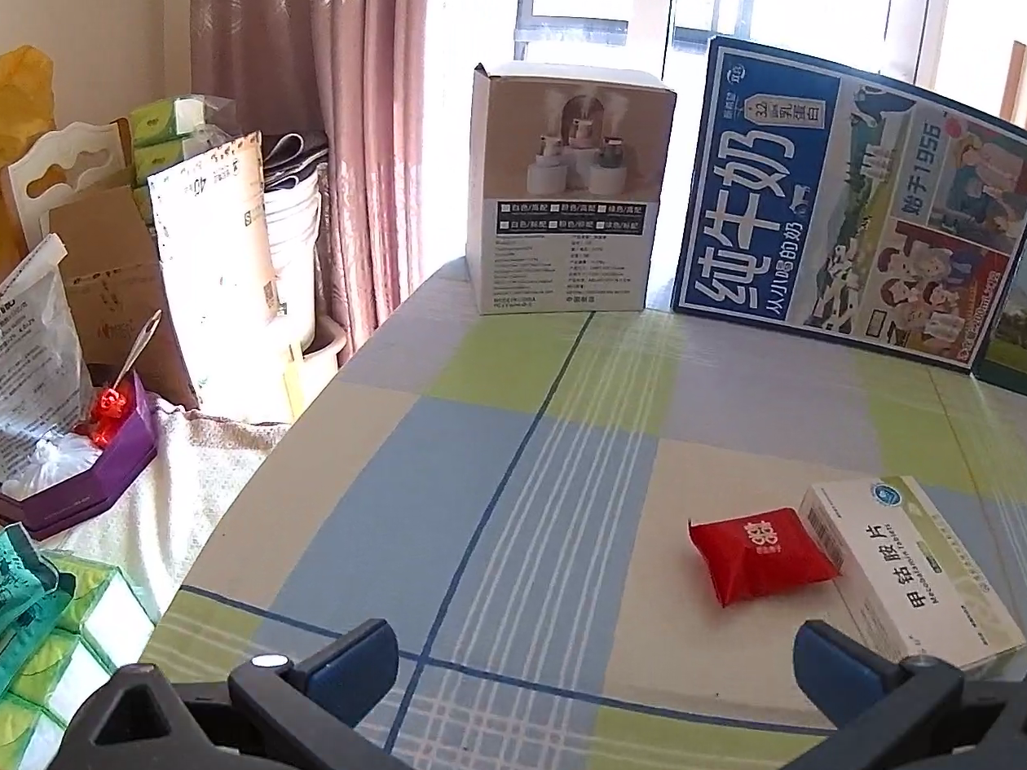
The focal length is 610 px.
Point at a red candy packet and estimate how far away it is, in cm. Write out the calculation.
Pixel: (764, 552)
Edge pixels: (754, 515), (773, 593)
Span in pixels = √((773 − 754)² + (593 − 515)²) = 80 px
Real span ≈ 3.6 cm
Distance = focal length × real span ÷ span in pixels = 610 × 3.6 ÷ 80 = 27.4 cm
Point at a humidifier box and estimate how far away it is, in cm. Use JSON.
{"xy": [566, 144], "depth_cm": 36.8}
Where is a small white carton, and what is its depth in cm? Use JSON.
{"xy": [914, 590], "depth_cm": 24.3}
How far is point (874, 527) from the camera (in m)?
0.272
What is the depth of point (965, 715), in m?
0.078
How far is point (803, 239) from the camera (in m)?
0.419
